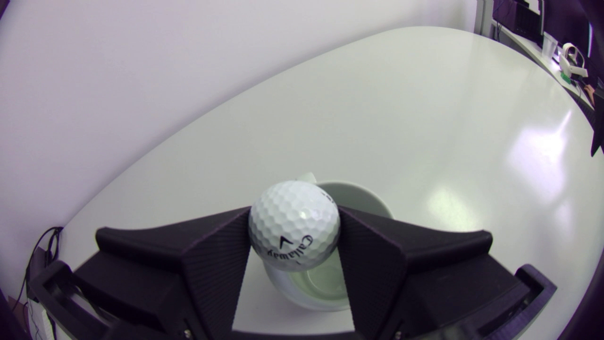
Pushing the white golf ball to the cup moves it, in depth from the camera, farther
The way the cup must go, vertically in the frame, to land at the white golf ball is up.
